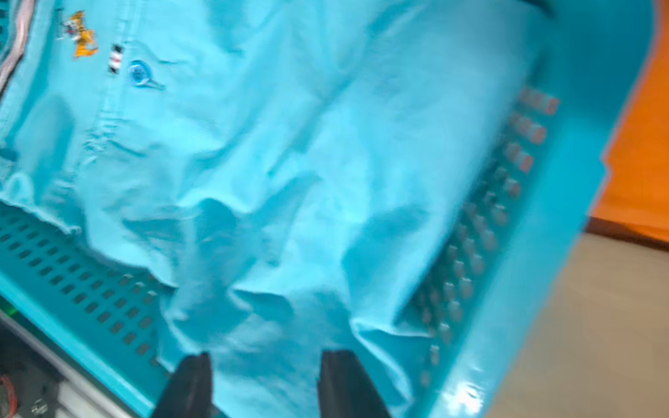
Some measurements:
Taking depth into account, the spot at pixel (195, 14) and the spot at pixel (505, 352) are 8.4 inches apart.
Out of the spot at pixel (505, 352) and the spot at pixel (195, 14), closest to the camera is the spot at pixel (505, 352).
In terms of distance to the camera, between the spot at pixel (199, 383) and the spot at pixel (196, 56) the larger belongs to the spot at pixel (196, 56).
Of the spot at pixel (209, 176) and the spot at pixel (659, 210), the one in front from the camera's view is the spot at pixel (659, 210).
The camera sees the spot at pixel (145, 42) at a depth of 9.7 inches.
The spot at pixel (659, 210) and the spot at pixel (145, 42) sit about 10.6 inches from each other.
